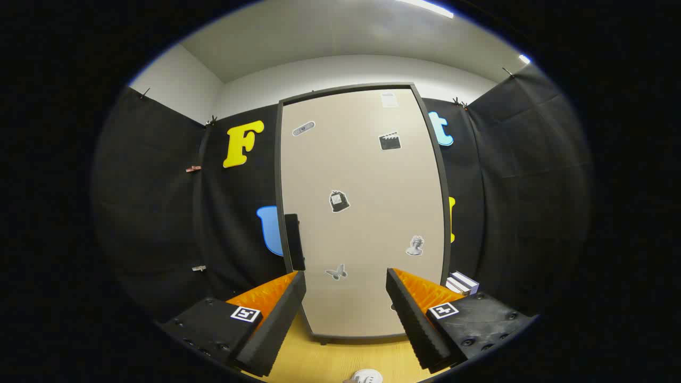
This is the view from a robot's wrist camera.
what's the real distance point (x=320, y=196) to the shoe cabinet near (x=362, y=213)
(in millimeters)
101
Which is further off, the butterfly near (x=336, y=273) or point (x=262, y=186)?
point (x=262, y=186)
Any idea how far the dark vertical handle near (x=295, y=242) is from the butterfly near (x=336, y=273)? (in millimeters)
128
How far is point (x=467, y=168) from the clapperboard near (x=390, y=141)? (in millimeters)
835
